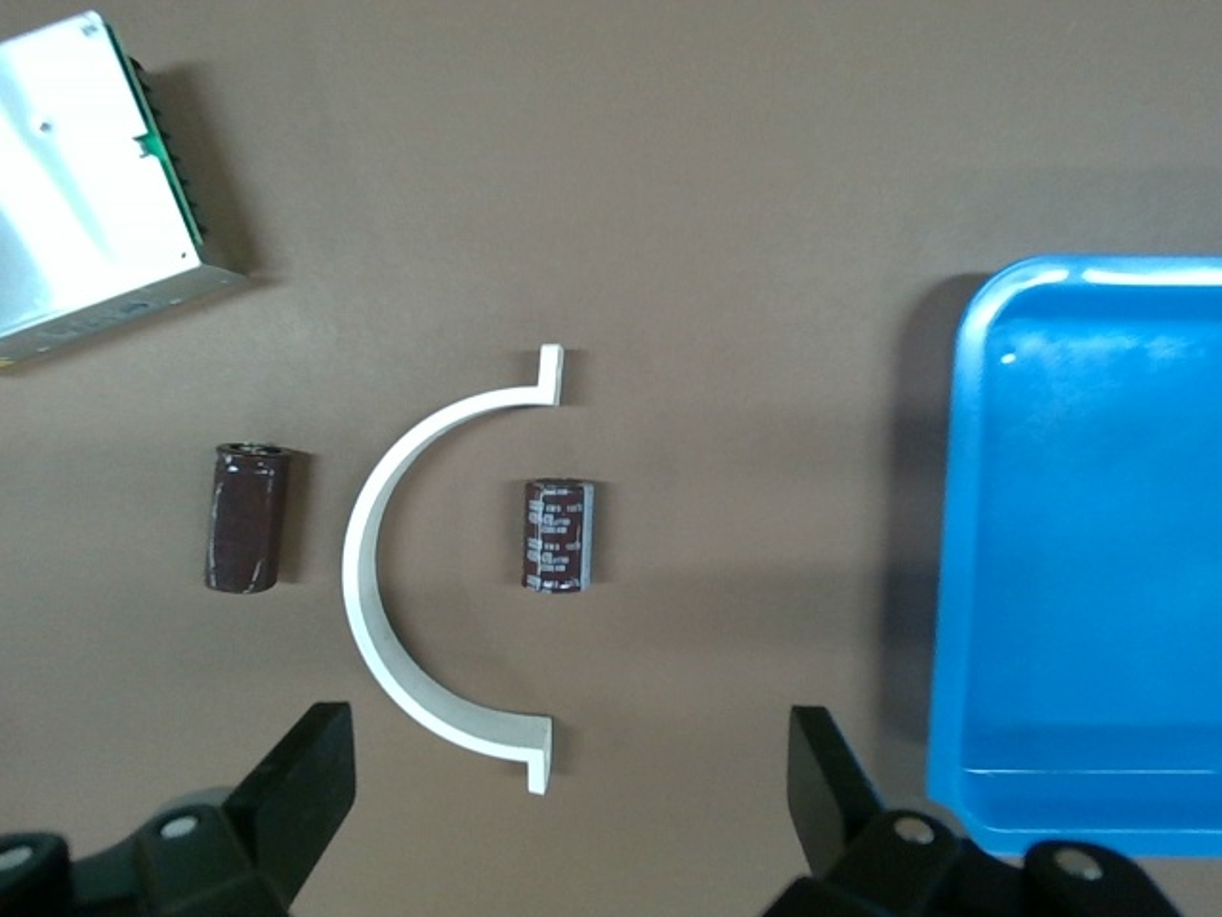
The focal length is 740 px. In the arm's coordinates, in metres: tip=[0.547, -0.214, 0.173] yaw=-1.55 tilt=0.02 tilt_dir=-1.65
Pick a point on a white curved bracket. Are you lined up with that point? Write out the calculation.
White curved bracket: pixel (361, 574)
Going straight down, the gripper lands at: (587, 580)
Error right in the picture ~ -0.098 m
Error up in the picture ~ 0.003 m
Picture right, in the arm's axes = (cos(yaw), sin(yaw)) = (cos(-1.55), sin(-1.55)) = (0.021, -1.000)
Picture up, in the arm's axes = (-sin(yaw), cos(yaw)) = (1.000, 0.021)
Move = error right * picture right + error up * picture up = -0.098 * (0.021, -1.000) + 0.003 * (1.000, 0.021) = (0.001, 0.098) m
Target = tip + move = (0.547, -0.214) + (0.001, 0.098) = (0.548, -0.116) m
Length of the move = sqrt(0.001**2 + 0.098**2) = 0.098 m
Lined up (within 0.02 m)? 0.098 >= 0.02, so no
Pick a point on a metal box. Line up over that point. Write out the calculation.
Metal box: pixel (86, 182)
Going straight down, the gripper lands at: (587, 580)
Error right in the picture ~ -0.189 m
Error up in the picture ~ 0.164 m
Picture right, in the arm's axes = (cos(yaw), sin(yaw)) = (cos(-1.55), sin(-1.55)) = (0.021, -1.000)
Picture up, in the arm's axes = (-sin(yaw), cos(yaw)) = (1.000, 0.021)
Move = error right * picture right + error up * picture up = -0.189 * (0.021, -1.000) + 0.164 * (1.000, 0.021) = (0.160, 0.192) m
Target = tip + move = (0.547, -0.214) + (0.160, 0.192) = (0.707, -0.022) m
Length of the move = sqrt(0.160**2 + 0.192**2) = 0.250 m
Lined up before the move (within 0.02 m)? 0.250 >= 0.02, so no
